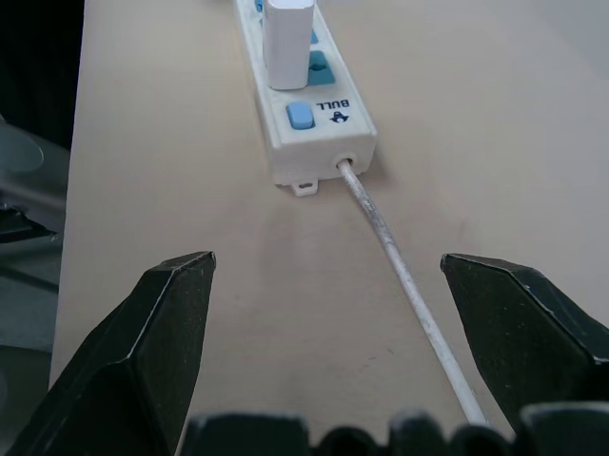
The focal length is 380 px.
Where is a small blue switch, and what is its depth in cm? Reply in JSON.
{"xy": [300, 115], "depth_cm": 19.5}
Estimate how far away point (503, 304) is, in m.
0.08
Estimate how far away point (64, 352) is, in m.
0.16
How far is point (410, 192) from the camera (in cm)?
22.3
